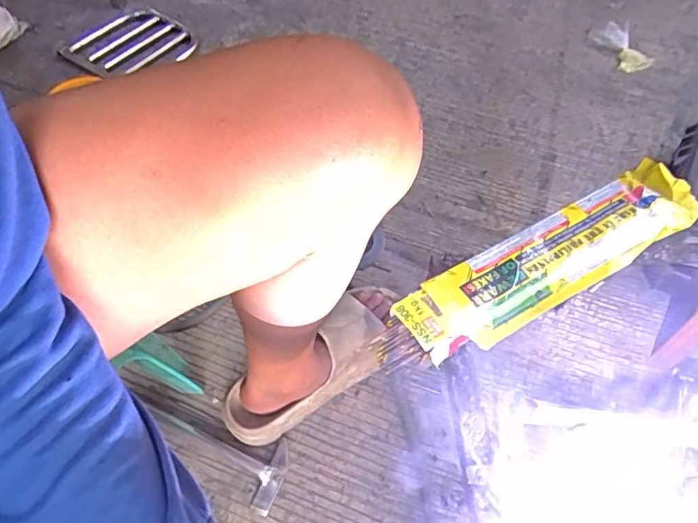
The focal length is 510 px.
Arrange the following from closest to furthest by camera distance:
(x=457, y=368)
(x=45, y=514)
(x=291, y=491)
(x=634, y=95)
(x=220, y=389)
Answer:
1. (x=45, y=514)
2. (x=457, y=368)
3. (x=291, y=491)
4. (x=220, y=389)
5. (x=634, y=95)

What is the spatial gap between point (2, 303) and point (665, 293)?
85.7 cm

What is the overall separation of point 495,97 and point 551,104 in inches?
4.51

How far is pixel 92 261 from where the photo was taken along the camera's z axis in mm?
303

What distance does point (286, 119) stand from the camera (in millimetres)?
259

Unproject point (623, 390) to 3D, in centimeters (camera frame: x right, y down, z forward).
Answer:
(38.8, 18.2, 71.4)

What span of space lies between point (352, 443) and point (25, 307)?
0.504 m

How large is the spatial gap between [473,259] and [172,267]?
10.63 inches

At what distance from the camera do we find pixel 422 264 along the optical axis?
0.835 metres

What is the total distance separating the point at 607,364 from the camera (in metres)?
0.739

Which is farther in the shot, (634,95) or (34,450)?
(634,95)

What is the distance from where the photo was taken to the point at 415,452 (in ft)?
2.234

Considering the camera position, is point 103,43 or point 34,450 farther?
point 103,43

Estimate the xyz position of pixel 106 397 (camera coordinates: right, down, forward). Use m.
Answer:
(-0.134, 0.075, 0.285)

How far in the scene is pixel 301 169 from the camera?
265 millimetres

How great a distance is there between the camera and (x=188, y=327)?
78.3 cm

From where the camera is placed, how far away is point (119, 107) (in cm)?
28.4

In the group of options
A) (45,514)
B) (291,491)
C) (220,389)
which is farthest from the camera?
(220,389)

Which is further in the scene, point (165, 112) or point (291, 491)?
point (291, 491)

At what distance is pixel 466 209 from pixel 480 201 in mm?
33

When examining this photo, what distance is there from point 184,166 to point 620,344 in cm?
71.6

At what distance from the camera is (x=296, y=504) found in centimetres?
64.8

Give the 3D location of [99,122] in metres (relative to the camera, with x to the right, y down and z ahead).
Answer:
(-0.137, -0.077, 0.284)
